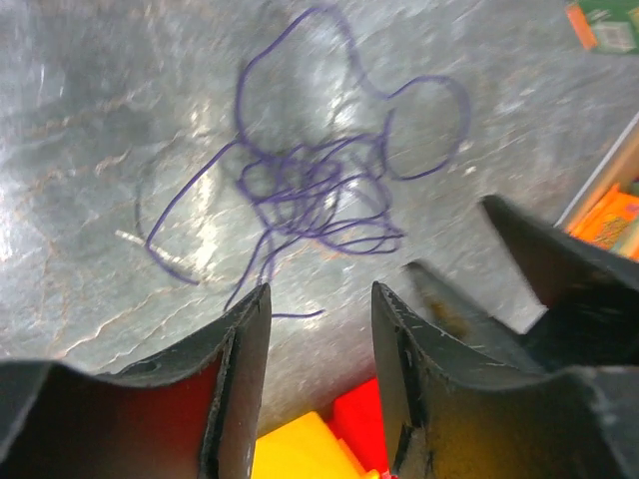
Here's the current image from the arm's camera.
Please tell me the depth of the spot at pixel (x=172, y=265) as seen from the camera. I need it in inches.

8.2 inches

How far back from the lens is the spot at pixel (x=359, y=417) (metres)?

0.329 metres

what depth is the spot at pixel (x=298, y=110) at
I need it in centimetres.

20.8 centimetres

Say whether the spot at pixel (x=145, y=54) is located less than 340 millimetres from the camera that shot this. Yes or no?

yes

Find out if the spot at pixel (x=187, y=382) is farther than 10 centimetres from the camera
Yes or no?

no

